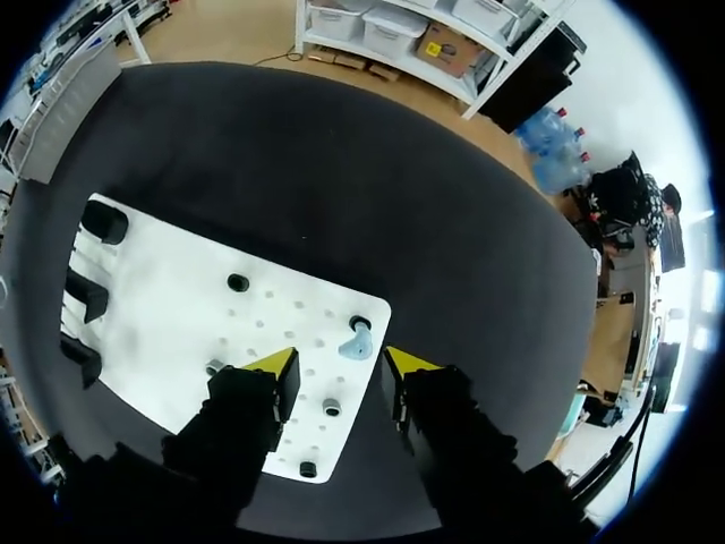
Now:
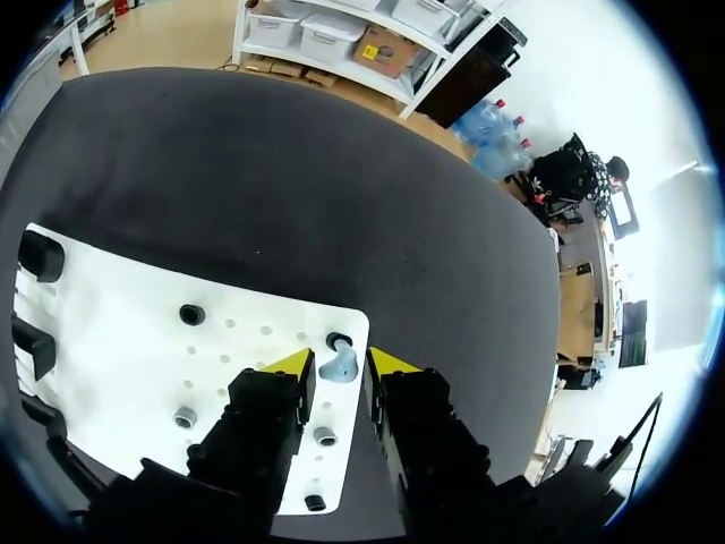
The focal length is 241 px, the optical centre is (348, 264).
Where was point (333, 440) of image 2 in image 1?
[338, 411]
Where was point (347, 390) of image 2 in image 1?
[360, 367]
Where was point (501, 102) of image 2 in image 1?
[562, 111]
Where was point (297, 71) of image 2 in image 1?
[361, 64]
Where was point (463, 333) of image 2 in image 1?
[484, 340]
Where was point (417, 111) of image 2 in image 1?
[480, 113]
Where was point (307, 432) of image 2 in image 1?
[317, 401]
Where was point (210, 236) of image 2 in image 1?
[261, 218]
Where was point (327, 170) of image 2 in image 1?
[373, 169]
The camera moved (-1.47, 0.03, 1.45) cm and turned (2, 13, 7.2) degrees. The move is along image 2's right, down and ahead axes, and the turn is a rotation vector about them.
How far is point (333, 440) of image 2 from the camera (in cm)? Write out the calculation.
In image 1: (338, 411)
Lens distortion: too large to triangulate
Depth ≈ 10.9 cm
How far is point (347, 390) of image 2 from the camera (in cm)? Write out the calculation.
In image 1: (360, 367)
Lens distortion: too large to triangulate
Depth ≈ 12.5 cm
